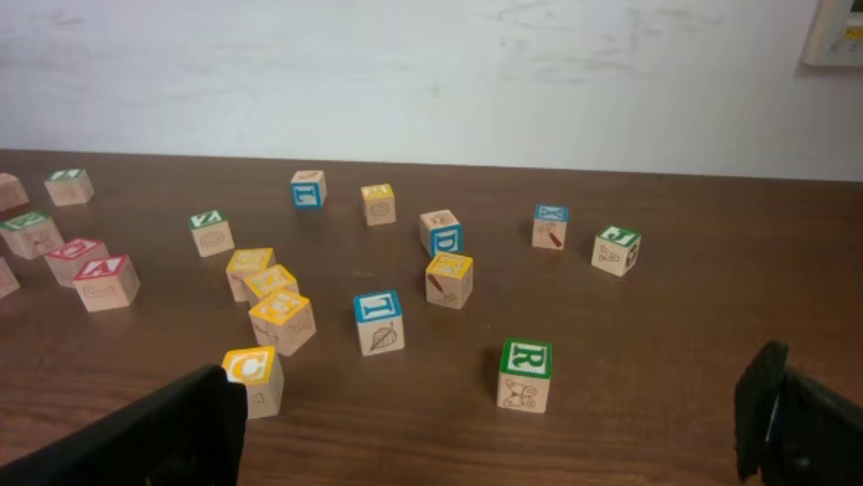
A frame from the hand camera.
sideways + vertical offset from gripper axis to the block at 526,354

Right 1.4 inches and down 5.0 inches.

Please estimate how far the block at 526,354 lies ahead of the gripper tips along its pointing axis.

6.4 inches.

